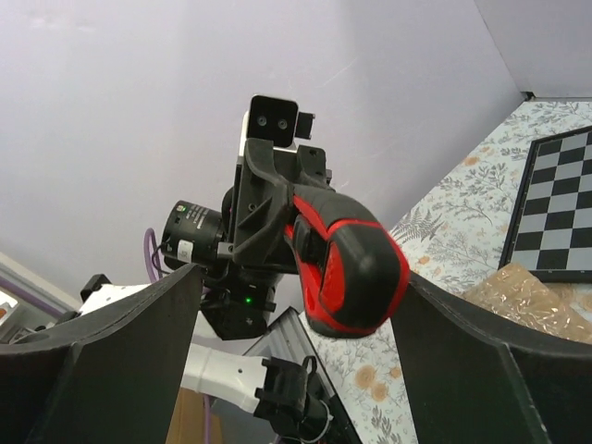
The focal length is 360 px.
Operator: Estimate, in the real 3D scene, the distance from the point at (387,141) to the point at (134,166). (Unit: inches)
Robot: Estimated: 20.5in.
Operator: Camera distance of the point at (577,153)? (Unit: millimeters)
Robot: It's 584mm away.
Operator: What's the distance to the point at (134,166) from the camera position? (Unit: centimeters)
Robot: The depth is 66.8cm.
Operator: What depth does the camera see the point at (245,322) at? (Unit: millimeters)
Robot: 384mm.
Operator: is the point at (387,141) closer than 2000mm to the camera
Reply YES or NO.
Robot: YES
